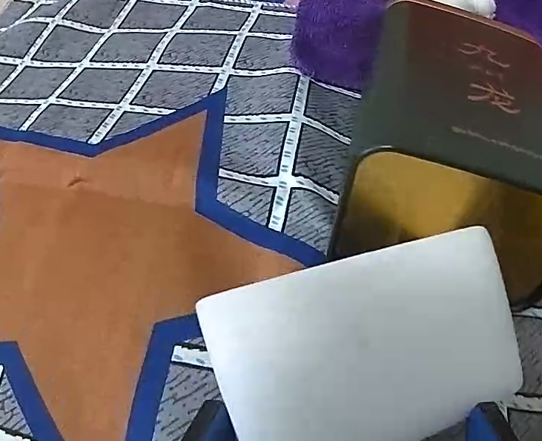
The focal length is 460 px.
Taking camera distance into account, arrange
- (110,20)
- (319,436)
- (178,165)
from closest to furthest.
1. (319,436)
2. (178,165)
3. (110,20)

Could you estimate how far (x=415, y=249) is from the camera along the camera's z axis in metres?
0.109

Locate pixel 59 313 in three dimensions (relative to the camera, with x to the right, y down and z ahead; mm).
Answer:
(-73, 28, 141)

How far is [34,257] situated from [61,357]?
43 millimetres

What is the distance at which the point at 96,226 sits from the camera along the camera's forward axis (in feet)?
0.538

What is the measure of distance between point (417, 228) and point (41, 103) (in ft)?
0.633

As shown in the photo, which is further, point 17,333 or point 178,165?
point 178,165

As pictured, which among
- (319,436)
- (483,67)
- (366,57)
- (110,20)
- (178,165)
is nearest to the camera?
(319,436)

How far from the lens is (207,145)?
19.5cm

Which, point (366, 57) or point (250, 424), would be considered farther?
point (366, 57)

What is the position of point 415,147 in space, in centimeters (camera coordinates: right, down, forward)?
(3.7, -2.0, 11.5)

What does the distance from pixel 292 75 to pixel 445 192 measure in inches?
5.24

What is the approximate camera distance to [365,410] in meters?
0.098

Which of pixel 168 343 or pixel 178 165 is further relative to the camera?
pixel 178 165

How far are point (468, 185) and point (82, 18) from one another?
0.877 ft

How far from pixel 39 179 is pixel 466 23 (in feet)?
0.628

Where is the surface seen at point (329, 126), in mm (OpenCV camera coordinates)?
(26, -44, 207)

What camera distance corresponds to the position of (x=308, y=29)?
0.701 feet

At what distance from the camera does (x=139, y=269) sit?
0.505 ft

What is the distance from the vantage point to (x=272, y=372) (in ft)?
0.326

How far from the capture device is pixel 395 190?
125 millimetres

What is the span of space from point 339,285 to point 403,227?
0.042 m

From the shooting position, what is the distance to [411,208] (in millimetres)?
128
